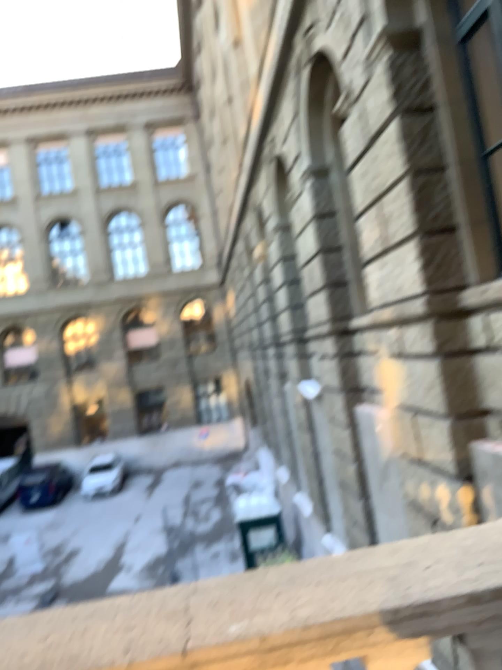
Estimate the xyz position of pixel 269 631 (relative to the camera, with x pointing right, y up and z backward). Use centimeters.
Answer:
(4, -58, -108)

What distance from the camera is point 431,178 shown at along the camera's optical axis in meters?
4.75

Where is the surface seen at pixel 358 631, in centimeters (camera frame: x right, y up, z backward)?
(22, -61, -114)

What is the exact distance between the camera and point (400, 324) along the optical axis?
195 inches

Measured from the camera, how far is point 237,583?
1342mm

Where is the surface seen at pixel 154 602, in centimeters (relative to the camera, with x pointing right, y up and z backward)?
(-22, -64, -133)

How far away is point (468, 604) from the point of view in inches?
47.4

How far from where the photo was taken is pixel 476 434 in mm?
4562

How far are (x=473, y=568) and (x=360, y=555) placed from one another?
10.7 inches

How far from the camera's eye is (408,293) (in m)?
4.81

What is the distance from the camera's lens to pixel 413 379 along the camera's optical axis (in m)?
4.90

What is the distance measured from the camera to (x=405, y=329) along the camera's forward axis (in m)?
4.89

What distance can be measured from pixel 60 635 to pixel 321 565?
59cm

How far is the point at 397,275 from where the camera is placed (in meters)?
4.96
